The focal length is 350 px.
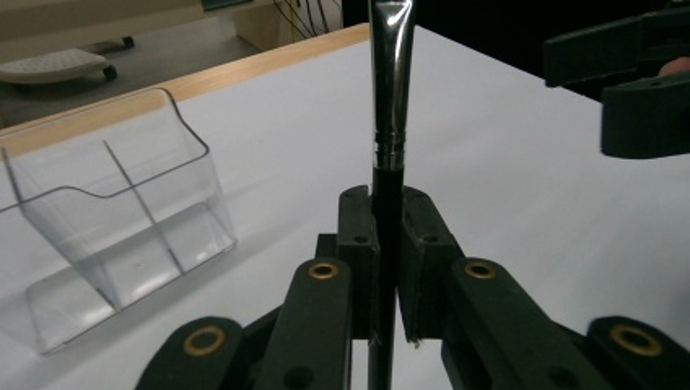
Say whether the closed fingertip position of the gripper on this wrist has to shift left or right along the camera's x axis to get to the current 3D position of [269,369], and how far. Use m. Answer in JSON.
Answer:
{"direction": "left", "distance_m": 0.020}

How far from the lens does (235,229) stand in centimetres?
26.8

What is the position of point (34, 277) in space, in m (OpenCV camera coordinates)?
(-0.150, 0.040, 0.169)

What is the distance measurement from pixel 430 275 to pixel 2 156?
0.720 ft

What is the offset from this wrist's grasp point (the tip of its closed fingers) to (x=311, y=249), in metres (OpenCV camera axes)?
(-0.034, 0.032, 0.143)

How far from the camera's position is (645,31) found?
6.47 inches

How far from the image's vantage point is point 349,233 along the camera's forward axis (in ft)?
0.267

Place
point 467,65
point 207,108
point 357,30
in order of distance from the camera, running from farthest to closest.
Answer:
point 357,30 → point 467,65 → point 207,108

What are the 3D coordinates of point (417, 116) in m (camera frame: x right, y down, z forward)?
(0.077, -0.085, 0.382)

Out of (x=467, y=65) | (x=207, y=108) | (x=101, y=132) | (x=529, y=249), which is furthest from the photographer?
(x=467, y=65)

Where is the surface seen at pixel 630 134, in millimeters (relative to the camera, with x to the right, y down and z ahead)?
(86, -18, 105)

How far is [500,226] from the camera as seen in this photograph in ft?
0.906

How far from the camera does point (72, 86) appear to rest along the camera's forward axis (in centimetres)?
155.7

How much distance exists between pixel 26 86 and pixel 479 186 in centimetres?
200.6

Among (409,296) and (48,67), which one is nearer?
(409,296)

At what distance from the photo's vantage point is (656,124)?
0.102 meters

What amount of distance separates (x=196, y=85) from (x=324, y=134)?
21.4 centimetres

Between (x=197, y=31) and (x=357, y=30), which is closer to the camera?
(x=357, y=30)

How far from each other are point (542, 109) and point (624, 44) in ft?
0.806

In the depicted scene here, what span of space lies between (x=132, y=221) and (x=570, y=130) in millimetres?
403

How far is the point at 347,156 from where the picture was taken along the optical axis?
0.331 m

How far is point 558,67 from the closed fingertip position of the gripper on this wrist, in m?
0.143

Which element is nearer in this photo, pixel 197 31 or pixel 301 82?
pixel 301 82

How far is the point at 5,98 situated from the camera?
1476 mm

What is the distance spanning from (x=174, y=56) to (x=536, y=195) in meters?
1.942

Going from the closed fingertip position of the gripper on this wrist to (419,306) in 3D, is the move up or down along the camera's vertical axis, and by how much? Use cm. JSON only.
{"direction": "down", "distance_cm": 1.8}

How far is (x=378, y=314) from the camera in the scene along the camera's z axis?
94mm
